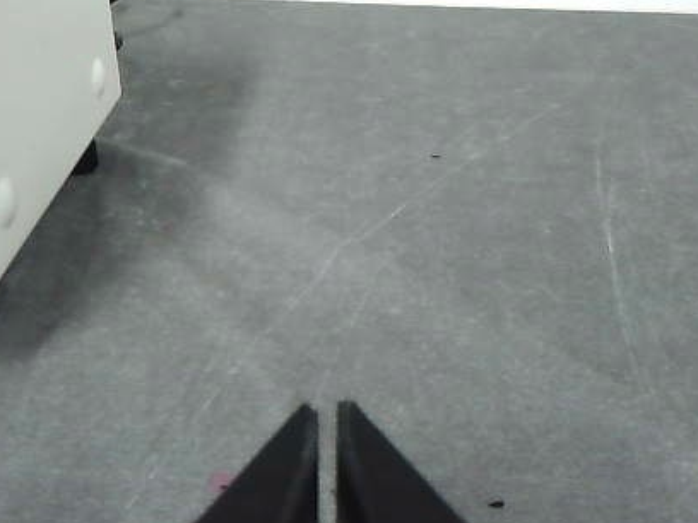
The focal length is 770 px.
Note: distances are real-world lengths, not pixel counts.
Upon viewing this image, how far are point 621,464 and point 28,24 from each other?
26.9 cm

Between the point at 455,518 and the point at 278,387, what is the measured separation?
0.205 metres

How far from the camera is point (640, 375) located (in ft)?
0.997

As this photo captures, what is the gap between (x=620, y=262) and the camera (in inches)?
14.41

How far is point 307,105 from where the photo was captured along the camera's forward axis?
1.623 feet

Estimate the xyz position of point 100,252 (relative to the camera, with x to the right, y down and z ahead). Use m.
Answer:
(-0.114, -0.004, 0.350)

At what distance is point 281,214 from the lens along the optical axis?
385 mm

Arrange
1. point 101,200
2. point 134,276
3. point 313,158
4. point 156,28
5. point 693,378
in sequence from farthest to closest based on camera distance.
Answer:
point 156,28
point 313,158
point 101,200
point 134,276
point 693,378

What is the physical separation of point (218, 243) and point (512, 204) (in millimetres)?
155

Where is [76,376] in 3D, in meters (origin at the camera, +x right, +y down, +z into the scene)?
(-0.101, 0.043, 0.285)

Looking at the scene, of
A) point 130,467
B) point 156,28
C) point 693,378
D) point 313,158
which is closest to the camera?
point 130,467

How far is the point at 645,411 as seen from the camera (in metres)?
0.288

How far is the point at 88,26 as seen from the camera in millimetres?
359

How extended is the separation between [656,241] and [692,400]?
4.31 inches

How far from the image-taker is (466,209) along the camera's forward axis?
1.309 feet

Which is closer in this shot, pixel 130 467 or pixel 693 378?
pixel 130 467

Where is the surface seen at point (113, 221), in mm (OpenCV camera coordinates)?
(-115, -20, 372)

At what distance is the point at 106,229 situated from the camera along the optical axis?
36.5 centimetres

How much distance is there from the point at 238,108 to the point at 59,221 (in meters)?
0.156

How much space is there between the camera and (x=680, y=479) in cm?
26.3

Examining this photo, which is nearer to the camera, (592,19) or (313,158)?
(313,158)

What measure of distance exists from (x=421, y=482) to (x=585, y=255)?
0.969ft

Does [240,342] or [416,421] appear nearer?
[416,421]
